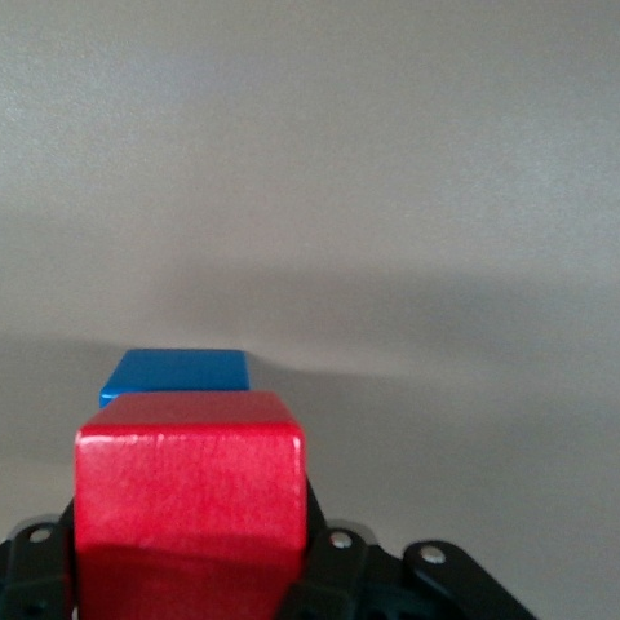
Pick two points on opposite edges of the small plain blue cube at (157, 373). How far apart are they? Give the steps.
Actual size ≈ 5.2 cm
Edges: (109, 379), (247, 363)
Apparent size = √((247 - 109)² + (379 - 363)²) = 139 px
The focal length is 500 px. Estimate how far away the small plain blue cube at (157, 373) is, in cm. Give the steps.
Depth = focal length · actual size / apparent size = 500 · 5.2 / 139 = 18.7 cm
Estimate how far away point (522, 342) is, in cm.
20.6
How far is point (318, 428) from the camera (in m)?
0.212
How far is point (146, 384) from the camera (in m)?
0.163
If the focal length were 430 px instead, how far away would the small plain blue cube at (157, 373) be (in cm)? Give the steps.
Depth = focal length · actual size / apparent size = 430 · 5.2 / 139 = 16.1 cm
